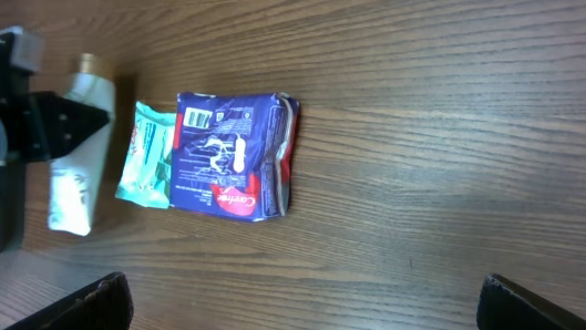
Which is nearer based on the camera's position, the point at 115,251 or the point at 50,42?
the point at 115,251

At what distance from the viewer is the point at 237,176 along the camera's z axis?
34.9 centimetres

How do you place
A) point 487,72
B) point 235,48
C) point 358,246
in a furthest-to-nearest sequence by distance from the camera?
point 235,48, point 358,246, point 487,72

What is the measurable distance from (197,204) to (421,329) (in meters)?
0.25

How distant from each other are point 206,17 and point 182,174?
0.20 metres

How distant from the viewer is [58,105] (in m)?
0.37

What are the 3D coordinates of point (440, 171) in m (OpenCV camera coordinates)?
(0.135, 0.006, 0.325)

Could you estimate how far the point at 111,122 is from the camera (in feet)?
1.49

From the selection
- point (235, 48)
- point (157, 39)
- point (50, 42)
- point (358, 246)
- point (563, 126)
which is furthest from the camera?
point (50, 42)

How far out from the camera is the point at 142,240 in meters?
0.48

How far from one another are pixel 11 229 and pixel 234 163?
1.528ft

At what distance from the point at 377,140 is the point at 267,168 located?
0.11 m

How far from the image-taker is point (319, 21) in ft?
1.24

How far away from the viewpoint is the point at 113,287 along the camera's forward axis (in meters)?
0.09

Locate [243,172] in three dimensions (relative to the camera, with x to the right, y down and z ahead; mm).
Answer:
(-47, 7, 346)

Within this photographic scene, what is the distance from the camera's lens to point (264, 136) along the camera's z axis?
343mm

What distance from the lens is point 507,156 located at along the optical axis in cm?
30.2

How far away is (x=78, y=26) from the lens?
53.9 cm

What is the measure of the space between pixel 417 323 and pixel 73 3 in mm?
631

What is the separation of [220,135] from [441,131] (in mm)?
210

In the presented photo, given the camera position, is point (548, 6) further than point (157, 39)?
No

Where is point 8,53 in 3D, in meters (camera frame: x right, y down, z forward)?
(-0.266, -0.104, 0.338)

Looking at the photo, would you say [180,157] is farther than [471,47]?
Yes
